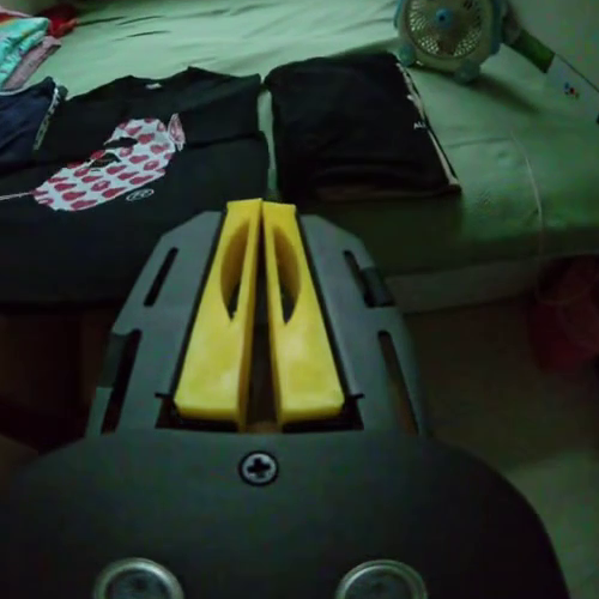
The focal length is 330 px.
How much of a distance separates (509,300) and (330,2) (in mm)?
1316

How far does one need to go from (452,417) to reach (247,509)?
974mm

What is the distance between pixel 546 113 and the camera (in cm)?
62.6

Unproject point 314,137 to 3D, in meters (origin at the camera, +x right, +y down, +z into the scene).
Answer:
(0.026, -0.250, 0.478)

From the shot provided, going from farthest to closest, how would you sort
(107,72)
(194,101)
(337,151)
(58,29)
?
1. (58,29)
2. (107,72)
3. (194,101)
4. (337,151)

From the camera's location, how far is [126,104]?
63.4 cm

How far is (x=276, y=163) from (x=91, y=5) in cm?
178.1

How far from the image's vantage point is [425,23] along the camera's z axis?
0.63m

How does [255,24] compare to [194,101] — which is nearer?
[194,101]

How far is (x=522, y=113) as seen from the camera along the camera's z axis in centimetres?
62.4

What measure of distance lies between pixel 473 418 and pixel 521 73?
1006 mm

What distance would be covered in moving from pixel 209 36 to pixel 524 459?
1.62m

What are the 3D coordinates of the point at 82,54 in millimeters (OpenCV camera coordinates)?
(-796, -843, 819)

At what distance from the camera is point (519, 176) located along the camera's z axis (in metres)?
0.54

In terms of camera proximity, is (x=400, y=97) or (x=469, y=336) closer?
(x=400, y=97)

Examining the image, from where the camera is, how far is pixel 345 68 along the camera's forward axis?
0.56 meters

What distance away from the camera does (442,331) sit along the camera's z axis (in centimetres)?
97.2

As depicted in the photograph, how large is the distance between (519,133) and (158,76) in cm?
91.8

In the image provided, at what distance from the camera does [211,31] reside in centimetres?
85.7

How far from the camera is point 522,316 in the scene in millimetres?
980

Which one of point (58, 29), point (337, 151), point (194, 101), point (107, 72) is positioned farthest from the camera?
point (58, 29)

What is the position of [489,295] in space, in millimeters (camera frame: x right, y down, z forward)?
(574, 11, 938)
